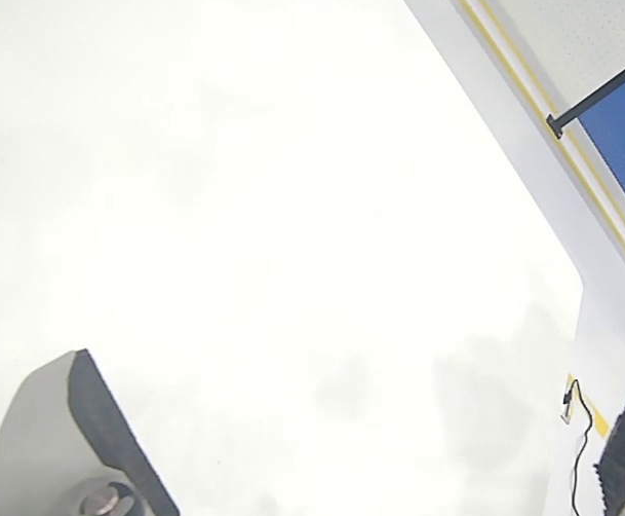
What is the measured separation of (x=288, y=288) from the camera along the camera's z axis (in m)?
0.338

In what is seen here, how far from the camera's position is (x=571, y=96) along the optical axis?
9.266 ft

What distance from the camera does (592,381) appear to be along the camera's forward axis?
76.97 inches

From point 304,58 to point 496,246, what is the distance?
0.279 m

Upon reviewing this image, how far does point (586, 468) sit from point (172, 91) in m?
1.817

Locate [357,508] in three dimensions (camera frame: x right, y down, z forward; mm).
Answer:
(26, 155, 285)

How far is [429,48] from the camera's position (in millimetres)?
674

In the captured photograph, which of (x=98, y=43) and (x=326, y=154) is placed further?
(x=326, y=154)

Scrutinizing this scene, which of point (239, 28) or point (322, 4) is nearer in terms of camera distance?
point (239, 28)

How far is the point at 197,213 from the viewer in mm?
322

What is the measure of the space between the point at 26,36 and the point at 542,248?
57.8 cm

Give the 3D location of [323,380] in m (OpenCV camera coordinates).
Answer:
(0.006, 0.079, 0.318)

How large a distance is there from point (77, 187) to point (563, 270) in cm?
59.8

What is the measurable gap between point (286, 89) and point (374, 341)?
0.712 feet

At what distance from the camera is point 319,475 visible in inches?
11.07

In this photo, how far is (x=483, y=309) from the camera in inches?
19.01

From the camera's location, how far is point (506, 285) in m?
0.536

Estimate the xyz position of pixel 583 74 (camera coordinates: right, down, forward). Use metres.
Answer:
(1.487, -1.022, 2.743)

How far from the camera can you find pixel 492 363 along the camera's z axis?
0.451 metres

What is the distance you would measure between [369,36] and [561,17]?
266.8 centimetres

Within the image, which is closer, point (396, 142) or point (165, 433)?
point (165, 433)

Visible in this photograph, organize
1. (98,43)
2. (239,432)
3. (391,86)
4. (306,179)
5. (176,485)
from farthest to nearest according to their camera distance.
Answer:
1. (391,86)
2. (306,179)
3. (98,43)
4. (239,432)
5. (176,485)

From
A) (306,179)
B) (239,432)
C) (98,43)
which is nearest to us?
(239,432)
